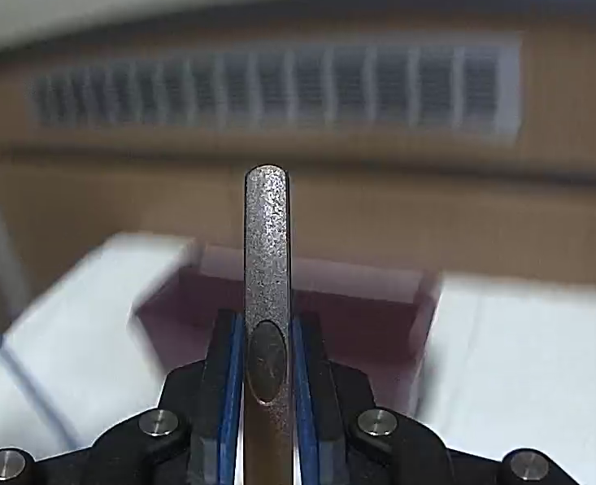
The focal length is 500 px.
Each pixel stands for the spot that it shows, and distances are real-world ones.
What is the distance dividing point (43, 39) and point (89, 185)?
19.8cm

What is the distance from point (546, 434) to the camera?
0.298m

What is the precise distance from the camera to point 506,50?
0.337 meters

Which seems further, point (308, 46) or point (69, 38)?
point (69, 38)

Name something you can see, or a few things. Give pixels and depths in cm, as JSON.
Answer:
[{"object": "metal spoon", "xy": [268, 261], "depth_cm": 12.2}, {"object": "dark red box", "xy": [351, 303], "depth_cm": 31.8}]

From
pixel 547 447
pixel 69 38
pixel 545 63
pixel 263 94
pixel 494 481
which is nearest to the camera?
pixel 494 481

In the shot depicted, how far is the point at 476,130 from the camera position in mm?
381

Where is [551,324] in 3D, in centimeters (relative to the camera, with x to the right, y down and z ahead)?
(21.6, 7.3, 38.6)

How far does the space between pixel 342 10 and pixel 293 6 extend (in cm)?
4.4

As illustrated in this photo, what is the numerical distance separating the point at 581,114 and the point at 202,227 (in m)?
0.409

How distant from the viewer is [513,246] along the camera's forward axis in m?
0.422

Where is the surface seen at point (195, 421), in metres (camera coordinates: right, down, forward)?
(-0.018, 0.032, 0.083)

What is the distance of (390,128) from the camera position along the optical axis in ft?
1.351

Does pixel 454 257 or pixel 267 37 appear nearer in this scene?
pixel 267 37

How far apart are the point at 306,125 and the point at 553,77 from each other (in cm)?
21.9

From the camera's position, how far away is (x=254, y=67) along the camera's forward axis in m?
0.431

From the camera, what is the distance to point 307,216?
495 millimetres

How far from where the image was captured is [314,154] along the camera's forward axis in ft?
1.491
